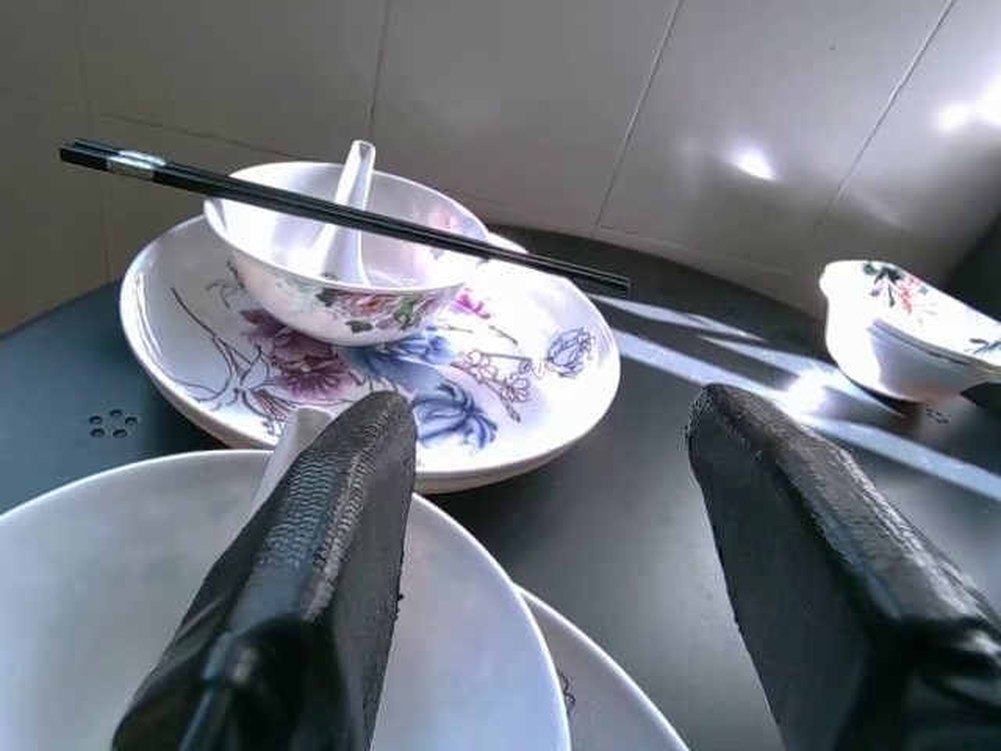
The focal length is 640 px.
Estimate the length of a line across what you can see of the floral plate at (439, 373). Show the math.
Real size ≈ 19.3 cm
Edge pixels: (124, 327), (611, 399)
Size in pixels = √((611 − 124)² + (399 − 327)²) = 492 px
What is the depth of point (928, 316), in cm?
48.4
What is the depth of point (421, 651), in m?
0.145
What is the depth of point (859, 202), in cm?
52.7
